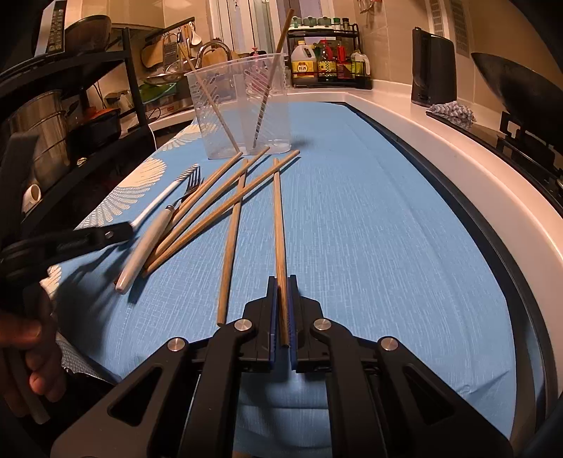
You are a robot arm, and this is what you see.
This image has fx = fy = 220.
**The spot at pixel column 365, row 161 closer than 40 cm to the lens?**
yes

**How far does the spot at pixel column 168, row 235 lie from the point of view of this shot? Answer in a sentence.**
I'd estimate 18.2 cm.

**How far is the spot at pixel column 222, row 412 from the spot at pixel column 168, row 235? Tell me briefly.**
Best guess: 17.4 cm.

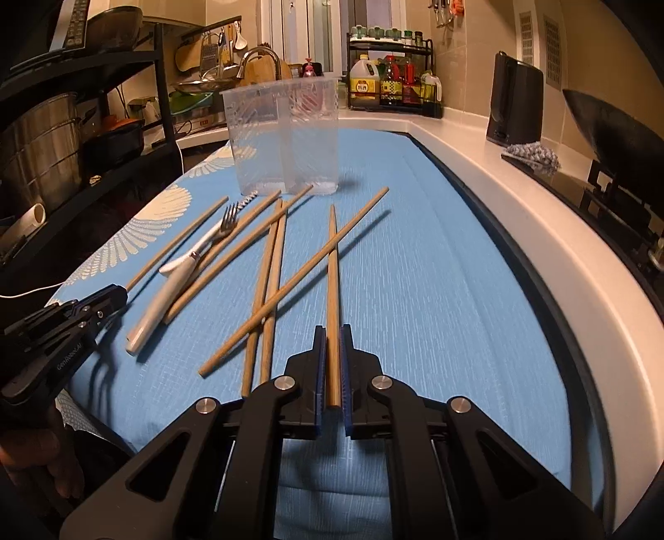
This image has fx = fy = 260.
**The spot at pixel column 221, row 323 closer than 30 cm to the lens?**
yes

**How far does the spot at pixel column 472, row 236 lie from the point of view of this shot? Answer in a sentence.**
I'd estimate 23.8 cm.

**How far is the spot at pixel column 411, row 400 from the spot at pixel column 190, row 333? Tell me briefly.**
Best guess: 15.0 cm.

